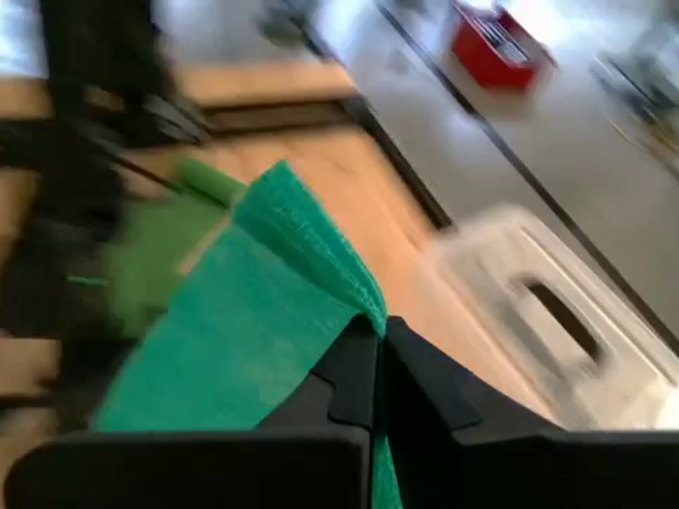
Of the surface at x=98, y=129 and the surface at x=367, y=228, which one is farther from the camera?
the surface at x=367, y=228
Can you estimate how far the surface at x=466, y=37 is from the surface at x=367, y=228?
95.3 inches
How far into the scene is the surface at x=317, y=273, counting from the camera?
4.4 inches
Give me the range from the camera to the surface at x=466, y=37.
103.5 inches
